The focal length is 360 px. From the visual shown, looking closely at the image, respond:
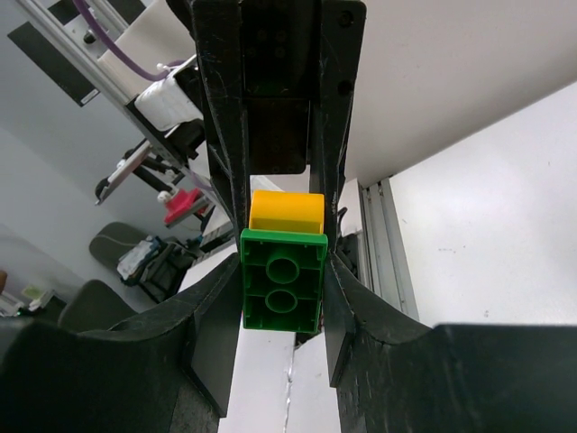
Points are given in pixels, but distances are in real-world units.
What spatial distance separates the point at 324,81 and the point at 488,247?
1.387ft

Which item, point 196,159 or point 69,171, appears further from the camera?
point 69,171

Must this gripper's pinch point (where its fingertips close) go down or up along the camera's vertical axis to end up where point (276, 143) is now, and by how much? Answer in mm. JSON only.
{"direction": "up", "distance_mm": 62}

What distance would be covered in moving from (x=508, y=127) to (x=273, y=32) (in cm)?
62.0

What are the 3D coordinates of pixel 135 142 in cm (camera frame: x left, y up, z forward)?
(107.0, 47.8, 234.2)

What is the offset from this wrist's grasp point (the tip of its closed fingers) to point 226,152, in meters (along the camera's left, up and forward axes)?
(0.027, 0.048, 0.019)

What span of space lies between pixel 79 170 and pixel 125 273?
31.78 inches

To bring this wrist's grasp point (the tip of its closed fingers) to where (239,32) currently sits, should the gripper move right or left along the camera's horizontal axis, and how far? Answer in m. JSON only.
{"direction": "left", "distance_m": 0.021}

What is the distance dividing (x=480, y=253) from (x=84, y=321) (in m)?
1.811

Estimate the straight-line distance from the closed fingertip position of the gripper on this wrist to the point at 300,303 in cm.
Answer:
2.0

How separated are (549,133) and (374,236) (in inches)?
13.10

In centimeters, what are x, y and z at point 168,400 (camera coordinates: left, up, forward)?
(2.4, -3.5, 6.5)

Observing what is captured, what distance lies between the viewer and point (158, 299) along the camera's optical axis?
2.790m

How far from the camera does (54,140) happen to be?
237.3 cm

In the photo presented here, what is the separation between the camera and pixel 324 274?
131 millimetres

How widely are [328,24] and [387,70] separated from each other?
0.595 m

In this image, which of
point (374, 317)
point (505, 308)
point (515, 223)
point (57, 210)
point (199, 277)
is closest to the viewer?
point (374, 317)

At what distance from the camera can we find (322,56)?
0.173m

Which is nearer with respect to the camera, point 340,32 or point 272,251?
point 272,251

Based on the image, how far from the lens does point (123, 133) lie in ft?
7.583

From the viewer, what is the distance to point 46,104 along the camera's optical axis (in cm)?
223.6

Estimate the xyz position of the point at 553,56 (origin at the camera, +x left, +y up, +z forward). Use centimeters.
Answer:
(-48.5, 29.8, 66.1)

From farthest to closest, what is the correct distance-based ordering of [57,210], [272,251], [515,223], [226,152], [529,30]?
1. [57,210]
2. [529,30]
3. [515,223]
4. [226,152]
5. [272,251]

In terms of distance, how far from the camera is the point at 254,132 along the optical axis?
0.694 ft

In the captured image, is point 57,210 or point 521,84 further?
point 57,210

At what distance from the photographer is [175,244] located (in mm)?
2723

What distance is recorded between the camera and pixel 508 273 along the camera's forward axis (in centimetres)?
44.5
